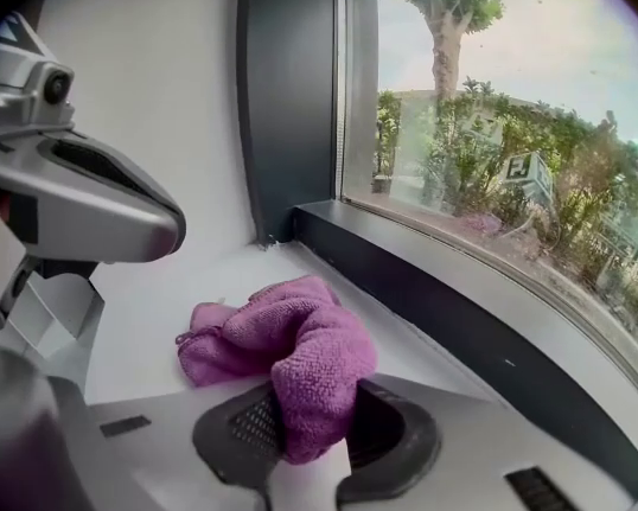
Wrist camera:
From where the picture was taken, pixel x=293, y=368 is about 6.0 centimeters away.
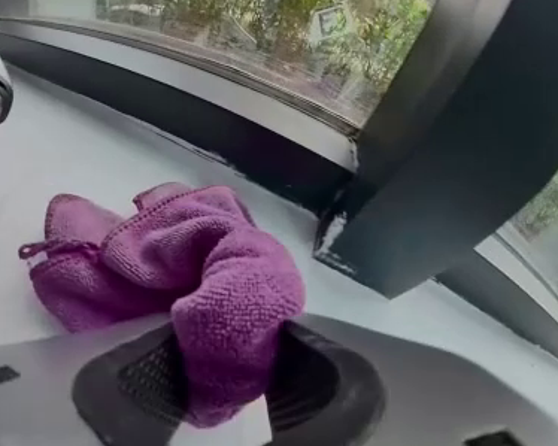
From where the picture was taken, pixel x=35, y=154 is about 11.2 centimeters away.
